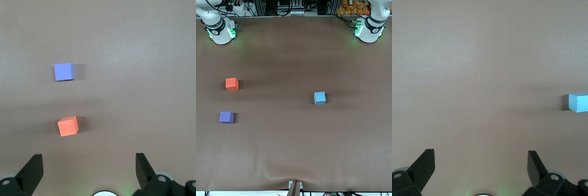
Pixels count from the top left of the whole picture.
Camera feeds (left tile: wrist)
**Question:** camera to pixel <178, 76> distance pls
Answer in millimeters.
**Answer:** Estimated at 633 millimeters.

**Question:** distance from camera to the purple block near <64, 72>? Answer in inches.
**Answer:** Its depth is about 23.0 inches.

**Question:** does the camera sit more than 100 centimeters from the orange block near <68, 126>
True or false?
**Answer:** false

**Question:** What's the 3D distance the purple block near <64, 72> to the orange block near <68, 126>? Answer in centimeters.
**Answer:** My estimate is 20.8 centimeters.

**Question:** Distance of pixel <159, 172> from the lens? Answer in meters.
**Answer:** I'd say 0.699 meters.

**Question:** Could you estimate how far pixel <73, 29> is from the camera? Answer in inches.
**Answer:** I'd estimate 24.5 inches.

